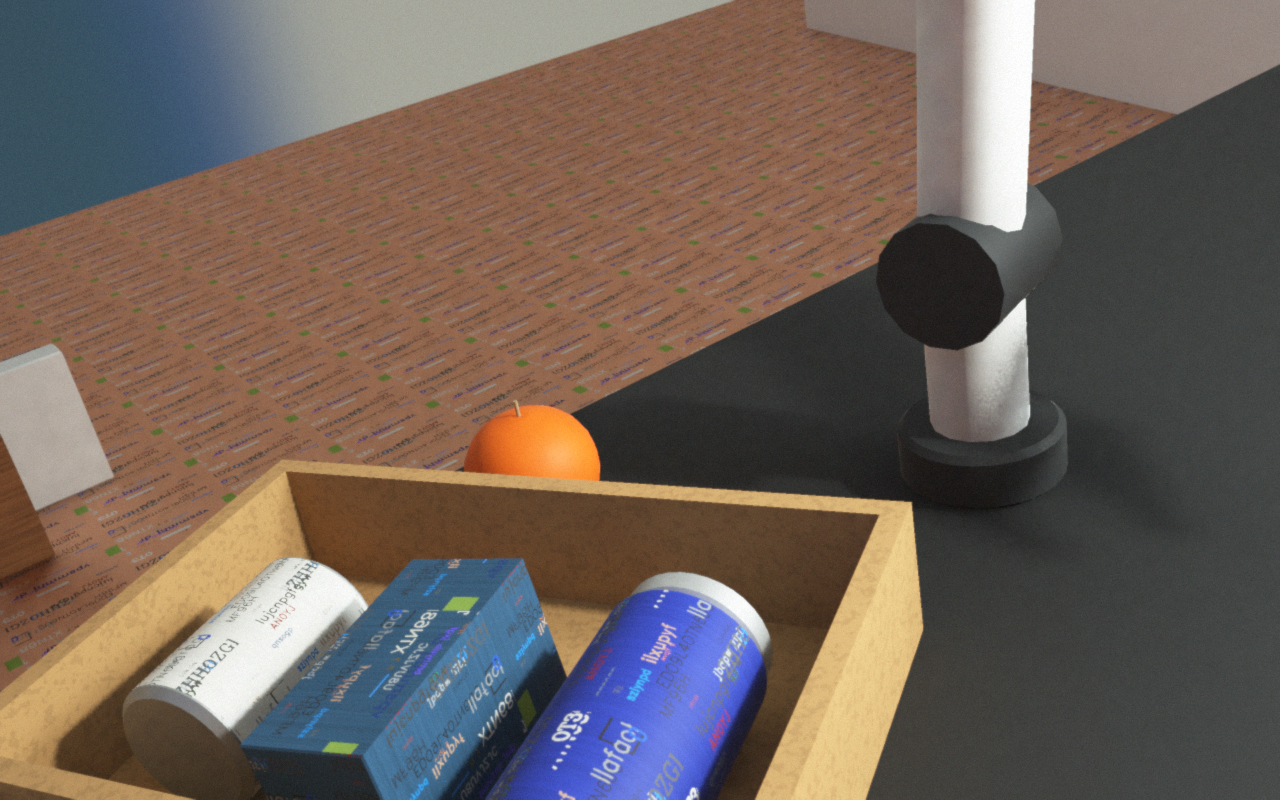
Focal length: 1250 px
* **direct distance the point at (519, 493)–the point at (755, 496) (cm):** 13
* **relative depth the point at (519, 493) wrt the can at (236, 678) (cm):** 10
* **the point at (755, 496) depth estimate (cm):** 62
* **the can at (236, 678)–the box at (417, 691) distance (cm):** 11
* **depth gap the point at (766, 745) vs the jar at (651, 701) (cm):** 7
* **depth offset the point at (839, 88) relative to the point at (592, 738) (cm):** 387
* **the point at (241, 482) vs the box at (417, 691) closest:** box at (417, 691)
